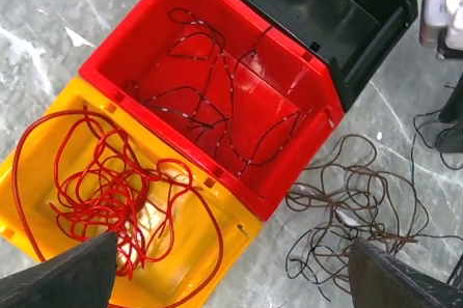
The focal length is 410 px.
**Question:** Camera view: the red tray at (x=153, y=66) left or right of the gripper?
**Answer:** left

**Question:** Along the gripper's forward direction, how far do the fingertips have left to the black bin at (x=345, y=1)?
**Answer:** 32.1 cm

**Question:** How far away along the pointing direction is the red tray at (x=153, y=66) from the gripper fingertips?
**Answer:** 24.4 cm

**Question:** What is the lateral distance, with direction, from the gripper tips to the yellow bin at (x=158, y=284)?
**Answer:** left by 7.4 cm

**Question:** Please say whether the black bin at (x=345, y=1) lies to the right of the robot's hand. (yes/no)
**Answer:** yes

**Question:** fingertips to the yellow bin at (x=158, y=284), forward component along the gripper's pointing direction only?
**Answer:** 8.7 cm

